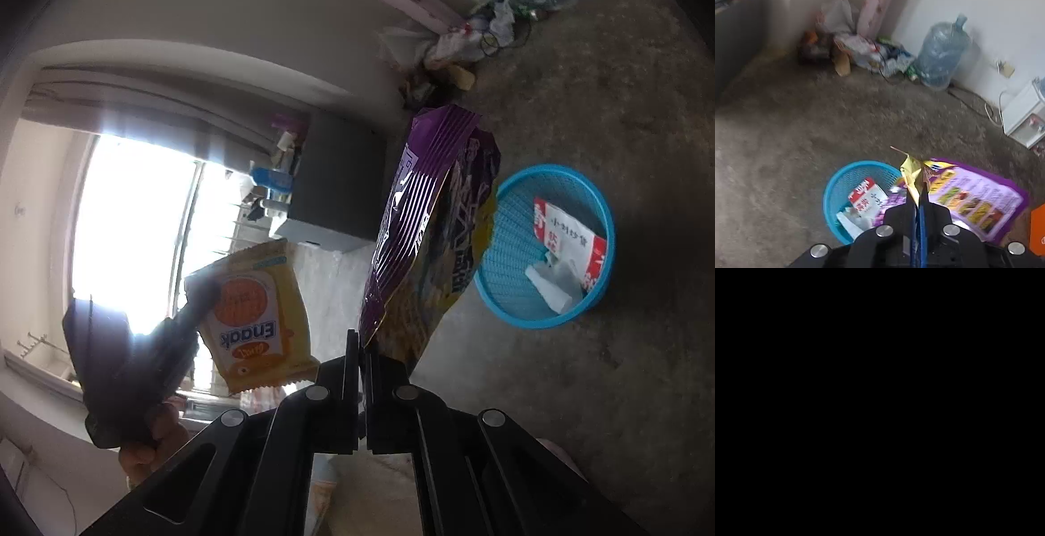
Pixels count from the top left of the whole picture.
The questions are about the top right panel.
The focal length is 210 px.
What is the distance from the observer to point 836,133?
0.834 meters

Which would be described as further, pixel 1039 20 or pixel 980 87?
pixel 980 87

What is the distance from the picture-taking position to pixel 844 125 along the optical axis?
2.844 ft

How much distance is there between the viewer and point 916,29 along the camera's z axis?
4.121 ft

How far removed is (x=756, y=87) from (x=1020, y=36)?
1.522m

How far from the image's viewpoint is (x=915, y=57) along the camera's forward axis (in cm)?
128.6

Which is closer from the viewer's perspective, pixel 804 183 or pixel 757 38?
pixel 804 183

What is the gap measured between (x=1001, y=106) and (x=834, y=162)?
4.119 feet

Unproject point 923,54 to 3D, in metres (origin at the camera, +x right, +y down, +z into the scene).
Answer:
(0.246, -0.477, 1.149)

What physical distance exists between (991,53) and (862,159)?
1.063 metres

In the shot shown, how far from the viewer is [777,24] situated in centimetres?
95.2

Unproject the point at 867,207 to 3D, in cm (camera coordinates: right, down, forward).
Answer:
(-4.0, 20.7, 56.5)

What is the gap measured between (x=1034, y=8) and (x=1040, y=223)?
1.241m

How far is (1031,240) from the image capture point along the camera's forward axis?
2.334 ft

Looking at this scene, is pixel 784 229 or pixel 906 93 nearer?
pixel 784 229

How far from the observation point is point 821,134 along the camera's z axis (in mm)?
809

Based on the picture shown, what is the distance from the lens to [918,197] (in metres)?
0.102

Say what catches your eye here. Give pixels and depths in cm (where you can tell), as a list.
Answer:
- yellow snack packet (911, 180)
- white dispenser (1027, 120): 105.4 cm
